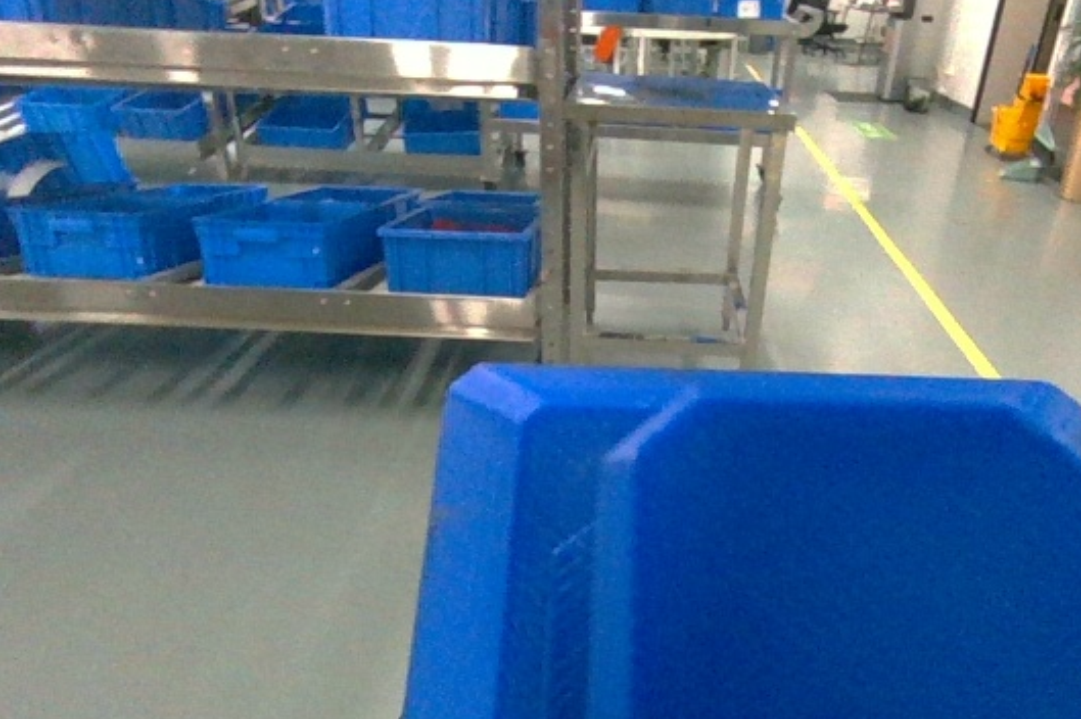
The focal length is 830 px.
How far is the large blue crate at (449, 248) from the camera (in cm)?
194.2
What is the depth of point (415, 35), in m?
1.670
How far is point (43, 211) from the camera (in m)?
1.972
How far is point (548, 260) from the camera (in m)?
2.035
